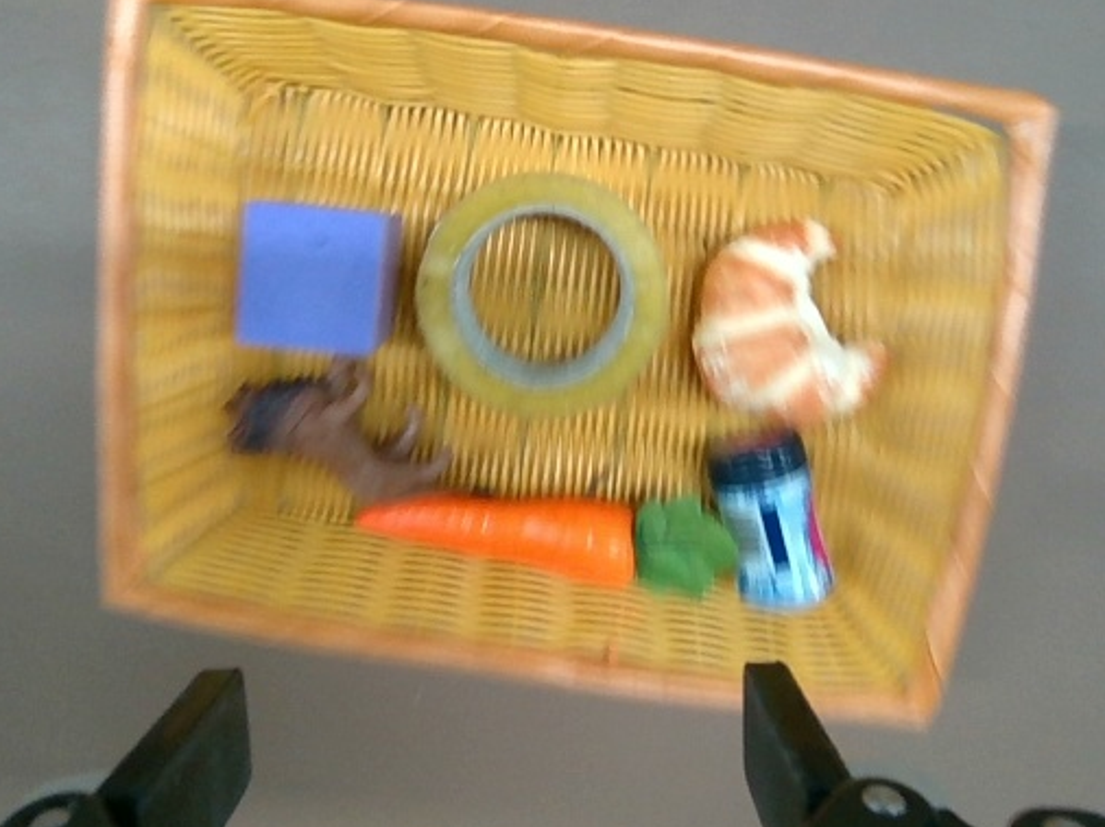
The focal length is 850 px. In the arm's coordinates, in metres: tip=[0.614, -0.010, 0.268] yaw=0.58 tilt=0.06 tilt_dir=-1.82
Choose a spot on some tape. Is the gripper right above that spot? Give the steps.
Tape: at (536, 389)
Going straight down, the gripper lands at: (548, 420)
Offset right in the image ≈ -0.006 m
Offset up in the image ≈ 0.015 m
Image right, in the arm's axes = (cos(yaw), sin(yaw)) = (cos(0.58), sin(0.58)) = (0.836, 0.548)
Image up, in the arm's axes = (-sin(yaw), cos(yaw)) = (-0.548, 0.836)
Move = offset right · image right + offset up · image up = -0.006 · (0.836, 0.548) + 0.015 · (-0.548, 0.836) = (-0.013, 0.009) m
Target = tip + move = (0.614, -0.010) + (-0.013, 0.009) = (0.601, -0.001) m
Length of the move = √((-0.013)² + 0.009²) = 0.016 m
Lined up (within 0.02 m)? 0.016 < 0.02, so yes
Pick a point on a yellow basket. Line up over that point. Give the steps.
Yellow basket: at (250, 88)
Going straight down, the gripper lands at: (548, 420)
Offset right in the image ≈ -0.141 m
Offset up in the image ≈ 0.155 m
Image right, in the arm's axes = (cos(yaw), sin(yaw)) = (cos(0.58), sin(0.58)) = (0.836, 0.548)
Image up, in the arm's axes = (-sin(yaw), cos(yaw)) = (-0.548, 0.836)
Move = offset right · image right + offset up · image up = -0.141 · (0.836, 0.548) + 0.155 · (-0.548, 0.836) = (-0.203, 0.052) m
Target = tip + move = (0.614, -0.010) + (-0.203, 0.052) = (0.411, 0.042) m
Length of the move = √((-0.203)² + 0.052²) = 0.210 m
Already lined up (within 0.02 m)? 0.210 ≥ 0.02, so no
